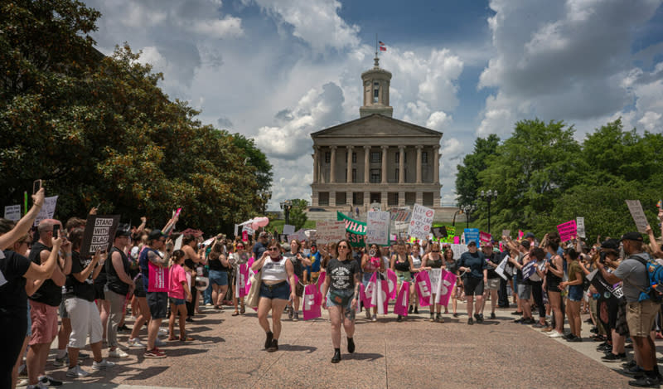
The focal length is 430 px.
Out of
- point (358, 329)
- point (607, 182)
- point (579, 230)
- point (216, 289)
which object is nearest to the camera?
point (358, 329)

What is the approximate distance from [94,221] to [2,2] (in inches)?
509

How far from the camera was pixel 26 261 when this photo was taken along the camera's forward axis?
3.78 metres

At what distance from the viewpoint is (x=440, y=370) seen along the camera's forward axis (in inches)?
247

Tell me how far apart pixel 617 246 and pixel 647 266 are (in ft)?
2.81

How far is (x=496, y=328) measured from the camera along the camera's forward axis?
9930 millimetres

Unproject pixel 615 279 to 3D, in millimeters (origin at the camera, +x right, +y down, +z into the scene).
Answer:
(3991, 1200, 6012)

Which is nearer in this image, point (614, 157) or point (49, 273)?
point (49, 273)

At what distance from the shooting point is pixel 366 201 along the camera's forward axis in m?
79.9

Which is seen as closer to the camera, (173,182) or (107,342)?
(107,342)

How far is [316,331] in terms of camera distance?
30.3ft

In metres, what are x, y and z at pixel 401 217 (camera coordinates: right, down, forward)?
(4.20, 1.39, 25.64)

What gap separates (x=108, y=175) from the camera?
1644 centimetres

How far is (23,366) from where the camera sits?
600cm

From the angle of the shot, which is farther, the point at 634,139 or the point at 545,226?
the point at 634,139

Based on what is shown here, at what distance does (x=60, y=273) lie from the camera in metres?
5.06

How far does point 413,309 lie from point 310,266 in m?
3.30

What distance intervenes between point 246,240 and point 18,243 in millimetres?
12409

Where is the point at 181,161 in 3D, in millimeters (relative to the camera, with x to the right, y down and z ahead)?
(-8382, -1847, 23828)

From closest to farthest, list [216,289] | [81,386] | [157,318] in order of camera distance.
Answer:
[81,386] → [157,318] → [216,289]

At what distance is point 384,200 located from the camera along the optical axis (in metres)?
79.9

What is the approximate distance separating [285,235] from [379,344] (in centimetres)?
1461

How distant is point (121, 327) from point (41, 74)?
34.3ft
